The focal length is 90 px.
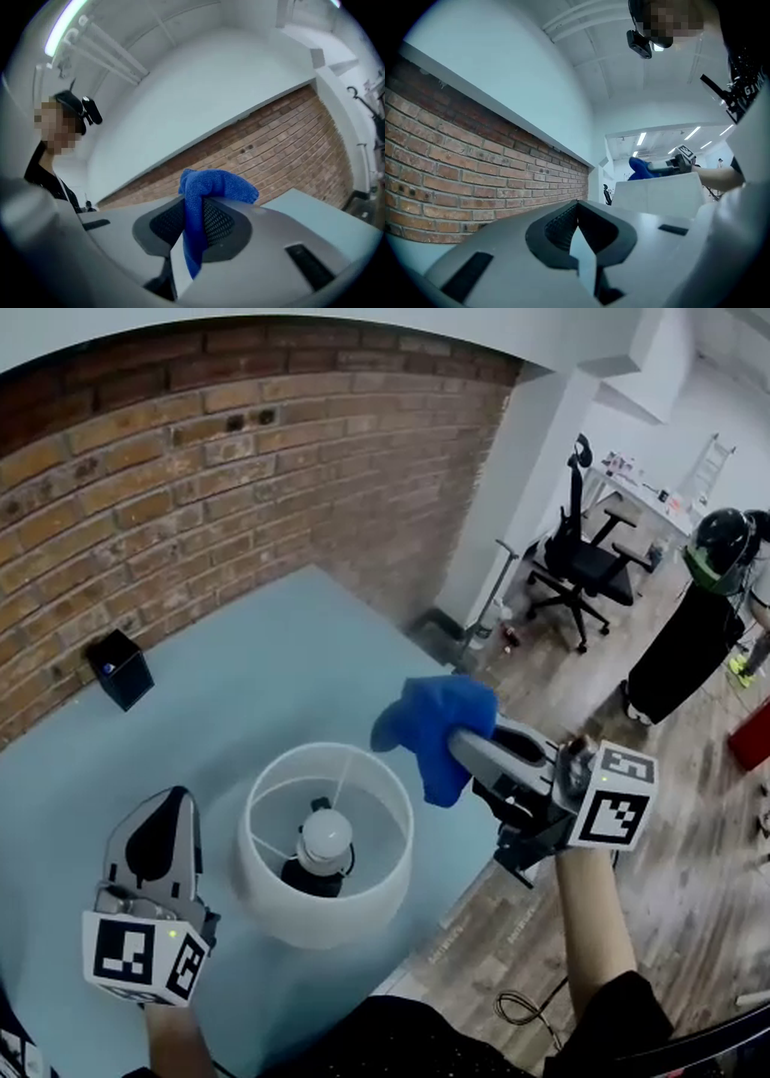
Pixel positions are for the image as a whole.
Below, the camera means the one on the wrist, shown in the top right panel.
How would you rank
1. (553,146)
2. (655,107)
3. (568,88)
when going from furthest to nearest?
(655,107) > (568,88) > (553,146)

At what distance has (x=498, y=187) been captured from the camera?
1.255 ft

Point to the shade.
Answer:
(659, 192)

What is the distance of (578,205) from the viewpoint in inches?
3.89

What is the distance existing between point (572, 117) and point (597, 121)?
1211 millimetres

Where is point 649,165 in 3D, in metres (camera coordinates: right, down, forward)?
(0.219, 0.031, 0.227)

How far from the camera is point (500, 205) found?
36.8cm

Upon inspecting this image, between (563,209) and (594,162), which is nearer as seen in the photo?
(563,209)

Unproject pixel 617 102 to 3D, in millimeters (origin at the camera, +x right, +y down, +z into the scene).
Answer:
(1020, -1283, 1944)

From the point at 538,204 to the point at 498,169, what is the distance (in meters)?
0.39

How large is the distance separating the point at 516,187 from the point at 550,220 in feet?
1.85

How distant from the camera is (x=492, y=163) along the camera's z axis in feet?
1.24

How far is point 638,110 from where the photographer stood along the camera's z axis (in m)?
1.68

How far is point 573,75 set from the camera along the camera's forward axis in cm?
126.4

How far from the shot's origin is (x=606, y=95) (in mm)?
1986

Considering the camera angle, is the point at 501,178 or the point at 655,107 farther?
the point at 655,107

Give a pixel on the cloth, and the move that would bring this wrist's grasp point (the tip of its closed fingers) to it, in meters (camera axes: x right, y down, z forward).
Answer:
[643, 168], offset (0.182, -0.015, 0.114)

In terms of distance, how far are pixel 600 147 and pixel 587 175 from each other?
0.61 meters

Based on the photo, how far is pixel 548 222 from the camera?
2.41 inches
